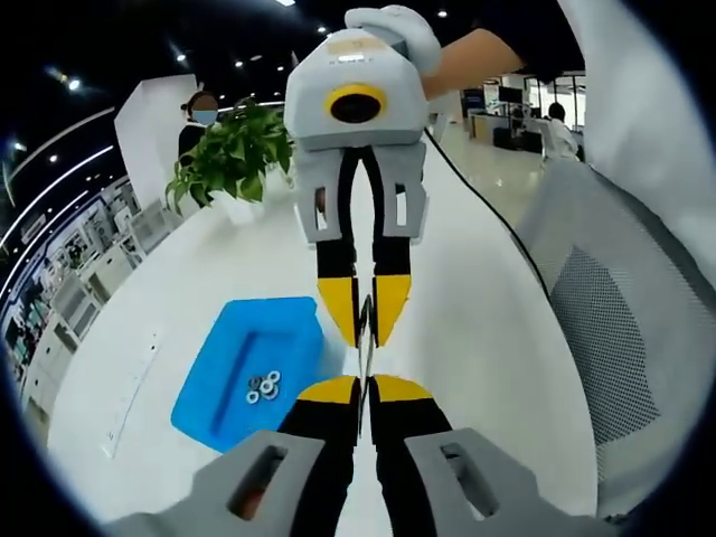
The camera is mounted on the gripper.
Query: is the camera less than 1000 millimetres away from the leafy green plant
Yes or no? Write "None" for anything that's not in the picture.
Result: Yes
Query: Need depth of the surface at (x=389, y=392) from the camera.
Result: 85 millimetres
